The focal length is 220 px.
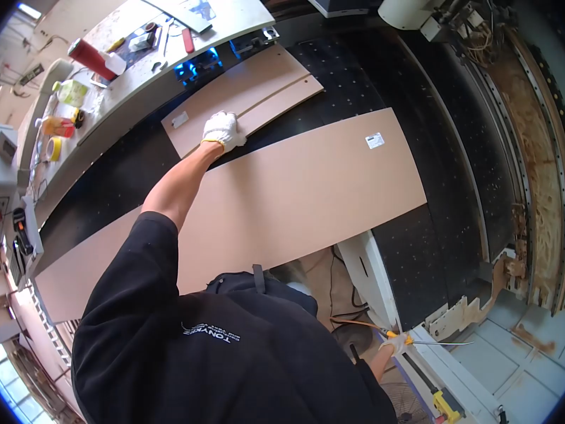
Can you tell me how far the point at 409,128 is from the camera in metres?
0.625

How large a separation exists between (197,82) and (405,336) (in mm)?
1215

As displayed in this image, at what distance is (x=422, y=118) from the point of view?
625mm

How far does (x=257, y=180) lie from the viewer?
0.647 meters

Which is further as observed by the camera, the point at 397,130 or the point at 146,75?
the point at 397,130

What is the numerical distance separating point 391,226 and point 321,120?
41.6 centimetres

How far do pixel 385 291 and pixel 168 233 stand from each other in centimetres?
72.0

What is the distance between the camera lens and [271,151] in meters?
0.646

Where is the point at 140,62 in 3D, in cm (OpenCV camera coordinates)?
(-45.7, -48.1, 46.4)

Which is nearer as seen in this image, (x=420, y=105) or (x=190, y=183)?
(x=190, y=183)

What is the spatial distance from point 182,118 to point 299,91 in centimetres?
39.6

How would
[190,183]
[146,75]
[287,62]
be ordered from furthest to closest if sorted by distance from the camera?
[287,62], [146,75], [190,183]

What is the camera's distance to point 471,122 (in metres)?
0.618

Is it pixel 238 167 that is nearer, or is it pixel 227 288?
pixel 227 288

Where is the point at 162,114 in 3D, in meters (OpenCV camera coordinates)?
(-0.428, -0.345, 0.632)

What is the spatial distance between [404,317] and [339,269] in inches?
31.20

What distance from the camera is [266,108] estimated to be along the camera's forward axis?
0.614 meters

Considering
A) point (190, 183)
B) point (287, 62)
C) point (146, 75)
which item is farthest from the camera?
point (287, 62)

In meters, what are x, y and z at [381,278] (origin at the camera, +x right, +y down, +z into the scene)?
(0.350, 0.233, 0.686)

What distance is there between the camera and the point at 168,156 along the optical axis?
0.655 metres

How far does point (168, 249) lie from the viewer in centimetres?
26.5

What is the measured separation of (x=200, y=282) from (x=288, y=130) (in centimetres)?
54.3

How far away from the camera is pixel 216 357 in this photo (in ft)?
0.647
